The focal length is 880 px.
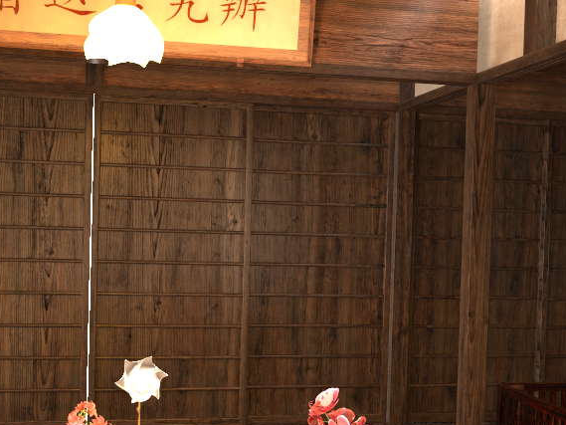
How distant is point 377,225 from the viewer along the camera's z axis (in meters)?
5.66

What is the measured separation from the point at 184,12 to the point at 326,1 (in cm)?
71

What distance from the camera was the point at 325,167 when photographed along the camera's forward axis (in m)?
5.59

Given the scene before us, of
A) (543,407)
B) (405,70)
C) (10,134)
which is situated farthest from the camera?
(10,134)

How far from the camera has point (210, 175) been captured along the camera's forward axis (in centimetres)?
539

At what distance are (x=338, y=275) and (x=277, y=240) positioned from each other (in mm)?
458

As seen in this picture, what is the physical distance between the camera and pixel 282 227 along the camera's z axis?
5.53 metres

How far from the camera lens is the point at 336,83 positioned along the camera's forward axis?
18.2 ft

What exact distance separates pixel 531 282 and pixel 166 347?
2.45 meters

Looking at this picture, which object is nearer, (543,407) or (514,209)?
(543,407)

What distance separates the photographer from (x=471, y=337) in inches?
176

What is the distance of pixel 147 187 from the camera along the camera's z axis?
5.31m

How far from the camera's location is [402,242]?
5614 mm

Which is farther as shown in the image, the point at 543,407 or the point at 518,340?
the point at 518,340

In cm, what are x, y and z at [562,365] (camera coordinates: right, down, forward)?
(187, 102, 587)

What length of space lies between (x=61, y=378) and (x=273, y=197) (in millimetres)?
1687

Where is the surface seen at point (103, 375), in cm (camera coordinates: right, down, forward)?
(-107, 98, 525)

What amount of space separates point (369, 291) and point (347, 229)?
42 centimetres

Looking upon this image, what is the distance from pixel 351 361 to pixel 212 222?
4.16ft

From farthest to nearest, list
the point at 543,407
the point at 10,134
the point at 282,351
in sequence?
the point at 282,351 > the point at 10,134 > the point at 543,407

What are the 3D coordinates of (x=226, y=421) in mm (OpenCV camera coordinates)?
(-349, 1286, 5380)

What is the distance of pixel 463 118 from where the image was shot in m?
5.76

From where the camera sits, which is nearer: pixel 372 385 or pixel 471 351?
pixel 471 351
